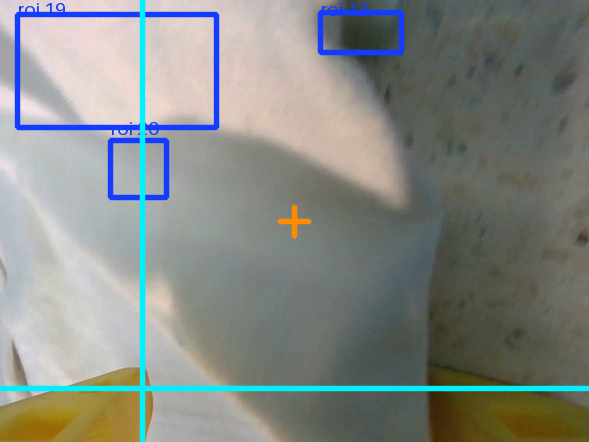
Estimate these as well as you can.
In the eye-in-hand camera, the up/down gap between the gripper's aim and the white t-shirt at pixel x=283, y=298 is 1.9 cm up.
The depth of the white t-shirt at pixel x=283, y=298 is 9.4 cm.
